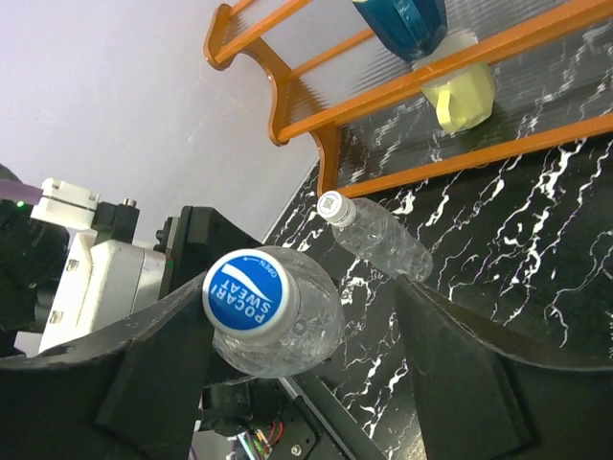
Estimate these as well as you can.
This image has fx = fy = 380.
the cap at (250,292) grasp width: 3 centimeters
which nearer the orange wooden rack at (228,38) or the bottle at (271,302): the bottle
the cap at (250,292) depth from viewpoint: 12 centimeters
